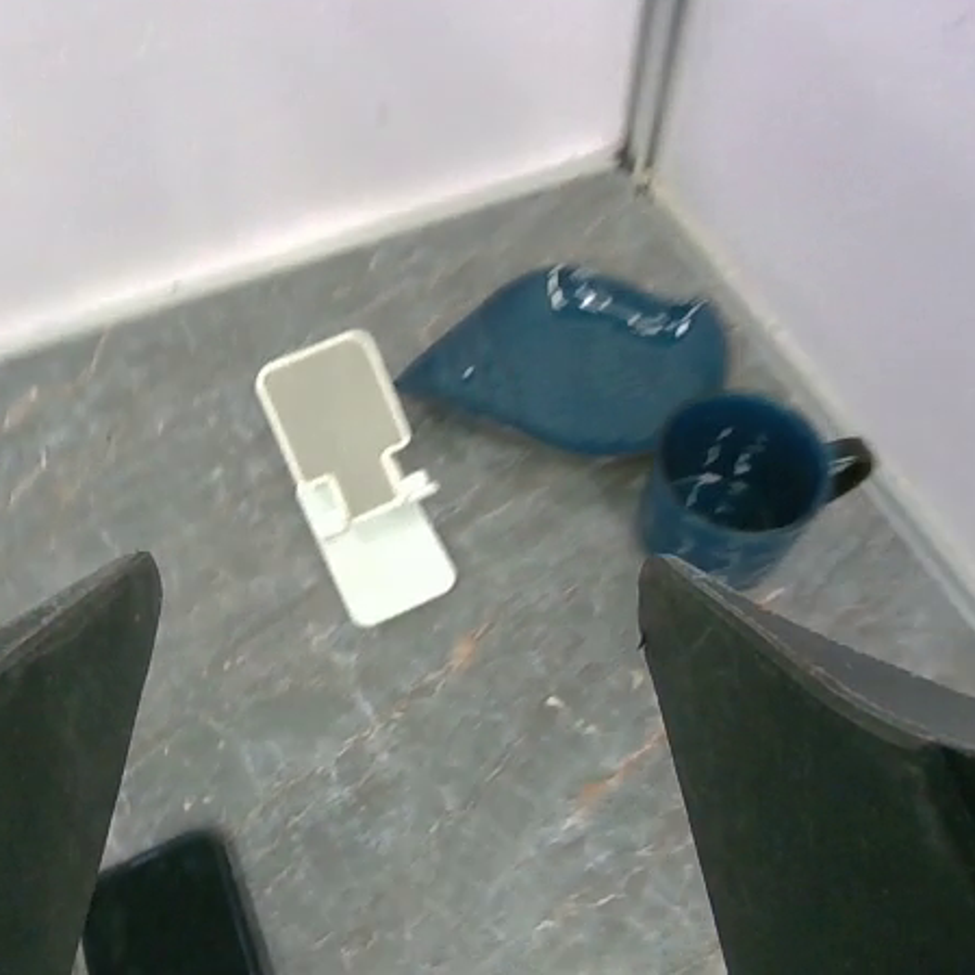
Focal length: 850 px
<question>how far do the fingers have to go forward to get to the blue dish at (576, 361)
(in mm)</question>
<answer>330</answer>
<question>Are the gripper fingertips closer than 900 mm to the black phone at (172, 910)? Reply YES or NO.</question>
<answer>YES</answer>
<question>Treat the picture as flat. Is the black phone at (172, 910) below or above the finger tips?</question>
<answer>below</answer>
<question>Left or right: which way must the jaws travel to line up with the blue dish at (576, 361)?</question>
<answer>right</answer>
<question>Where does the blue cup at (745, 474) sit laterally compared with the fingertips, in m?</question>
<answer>0.200 right</answer>
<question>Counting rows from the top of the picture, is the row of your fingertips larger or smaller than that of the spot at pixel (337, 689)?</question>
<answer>smaller</answer>
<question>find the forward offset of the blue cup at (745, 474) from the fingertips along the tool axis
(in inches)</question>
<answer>8.9</answer>
